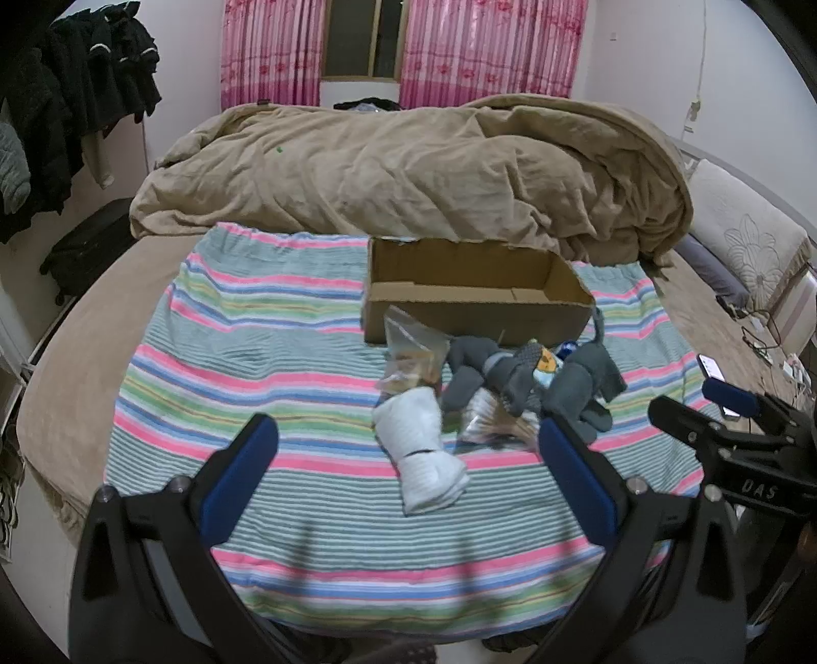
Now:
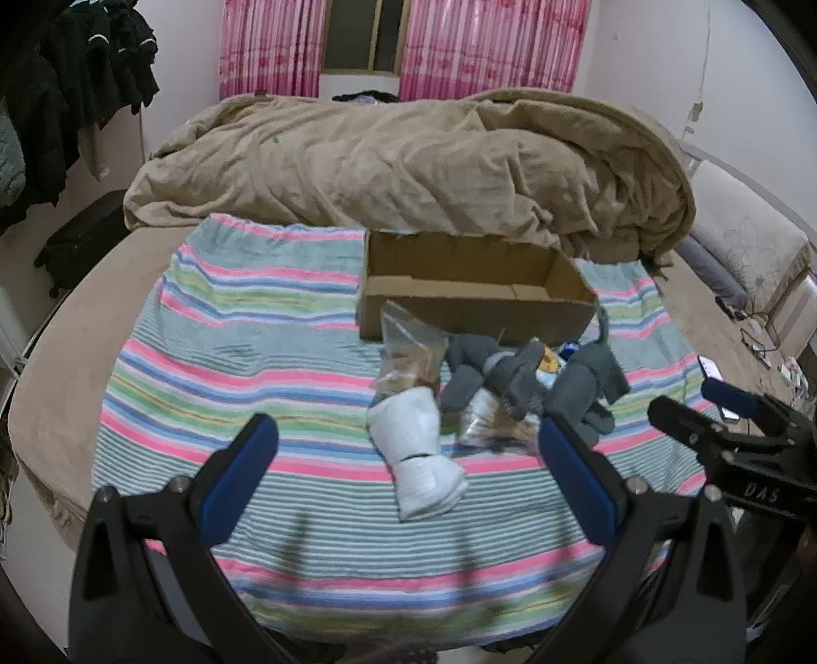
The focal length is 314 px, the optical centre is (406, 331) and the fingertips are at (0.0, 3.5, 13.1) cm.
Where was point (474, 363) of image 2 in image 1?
[474, 364]
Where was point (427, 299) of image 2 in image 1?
[428, 303]
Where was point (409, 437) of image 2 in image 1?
[413, 433]
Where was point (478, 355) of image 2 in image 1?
[478, 356]
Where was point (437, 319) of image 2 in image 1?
[438, 322]
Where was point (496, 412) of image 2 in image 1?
[495, 410]
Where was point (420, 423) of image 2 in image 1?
[423, 420]
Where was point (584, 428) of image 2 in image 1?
[582, 425]
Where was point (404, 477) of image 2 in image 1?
[408, 472]
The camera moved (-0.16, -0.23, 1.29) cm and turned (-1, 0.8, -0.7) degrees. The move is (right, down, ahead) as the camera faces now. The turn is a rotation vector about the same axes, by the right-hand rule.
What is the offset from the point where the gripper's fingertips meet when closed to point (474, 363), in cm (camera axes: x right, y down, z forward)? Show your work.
Match in image 1: (474, 364)
Lens distortion: small
With the camera's turn undone = (474, 364) rotated by (1, -0.8, 0.7) degrees = (469, 359)
Disparity in x = 469 − 474 = -5 px, too small to triangulate
Depth ≈ 26.3 cm
Right of the camera ≈ 5.8 cm
Down from the camera ≈ 2.8 cm
Offset = (right, down, depth) − fingertips = (5.8, 2.8, 26.3) − (0.0, 3.5, 13.1) = (5.8, -0.7, 13.2) cm
Between the fingers? no
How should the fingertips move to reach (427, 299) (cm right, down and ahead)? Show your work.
Match in image 1: (428, 303)
Lens distortion: small
With the camera's turn undone = (428, 303) rotated by (1, -0.8, 0.7) degrees = (424, 298)
Disparity in x = 424 − 427 = -3 px, too small to triangulate
Depth ≈ 27.0 cm
Right of the camera = (x − centre x) × depth ÷ focal length = (427 − 406) × 27.0 ÷ 314 = 1.8 cm
Down from the camera = (y − centre y) × depth ÷ focal length = (299 − 331) × 27.0 ÷ 314 = -2.8 cm
Offset = (right, down, depth) − fingertips = (1.8, -2.8, 27.0) − (0.0, 3.5, 13.1) = (1.8, -6.3, 13.9) cm
Between the fingers? no
